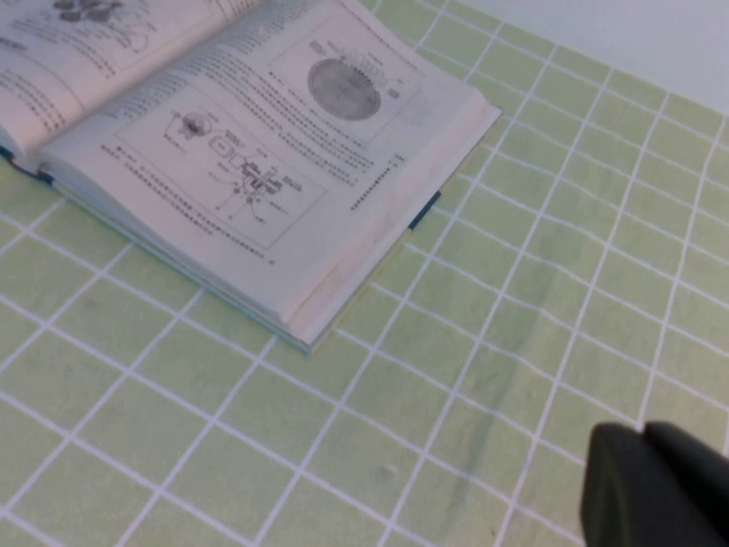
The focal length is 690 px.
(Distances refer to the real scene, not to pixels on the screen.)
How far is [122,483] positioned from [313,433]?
9.0 cm

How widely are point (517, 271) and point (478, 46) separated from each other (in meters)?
0.24

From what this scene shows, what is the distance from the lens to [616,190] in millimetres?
506

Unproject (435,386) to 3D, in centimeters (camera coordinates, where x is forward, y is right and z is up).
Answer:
(37.3, 4.0, -5.3)

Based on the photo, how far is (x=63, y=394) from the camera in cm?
32.8

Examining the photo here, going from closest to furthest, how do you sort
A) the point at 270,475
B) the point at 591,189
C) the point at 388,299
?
the point at 270,475 → the point at 388,299 → the point at 591,189

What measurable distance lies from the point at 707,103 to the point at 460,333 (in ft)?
1.17

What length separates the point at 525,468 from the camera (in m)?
0.36

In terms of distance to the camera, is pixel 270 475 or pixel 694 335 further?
pixel 694 335

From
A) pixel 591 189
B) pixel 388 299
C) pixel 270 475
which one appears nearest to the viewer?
pixel 270 475

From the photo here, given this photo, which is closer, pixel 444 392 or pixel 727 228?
pixel 444 392

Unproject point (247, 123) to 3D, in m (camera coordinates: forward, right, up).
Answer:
(0.436, -0.072, 0.104)

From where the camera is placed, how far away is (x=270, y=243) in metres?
0.39

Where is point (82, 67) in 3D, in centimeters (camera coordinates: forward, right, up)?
(41.5, -16.6, 13.2)

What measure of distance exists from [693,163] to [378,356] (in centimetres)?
32.8

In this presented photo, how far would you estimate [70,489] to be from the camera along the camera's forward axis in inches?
11.95

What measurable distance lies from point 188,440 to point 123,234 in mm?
130

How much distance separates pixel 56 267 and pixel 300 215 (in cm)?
13.6

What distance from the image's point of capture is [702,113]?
0.58 meters

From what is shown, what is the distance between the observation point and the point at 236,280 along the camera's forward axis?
14.67 inches

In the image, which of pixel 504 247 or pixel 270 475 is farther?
pixel 504 247

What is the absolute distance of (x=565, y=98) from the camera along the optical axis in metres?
0.56

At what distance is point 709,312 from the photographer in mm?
450
